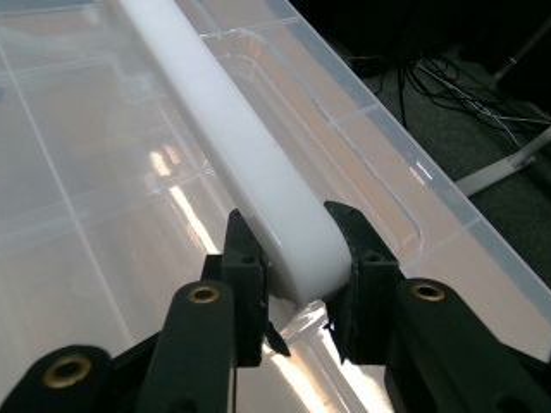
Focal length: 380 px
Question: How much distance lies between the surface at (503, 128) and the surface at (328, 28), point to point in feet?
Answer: 2.8

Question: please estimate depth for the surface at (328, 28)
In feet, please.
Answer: 5.2

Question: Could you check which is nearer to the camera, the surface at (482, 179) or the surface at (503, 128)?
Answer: surface at (482, 179)

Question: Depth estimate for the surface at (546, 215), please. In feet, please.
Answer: 4.7

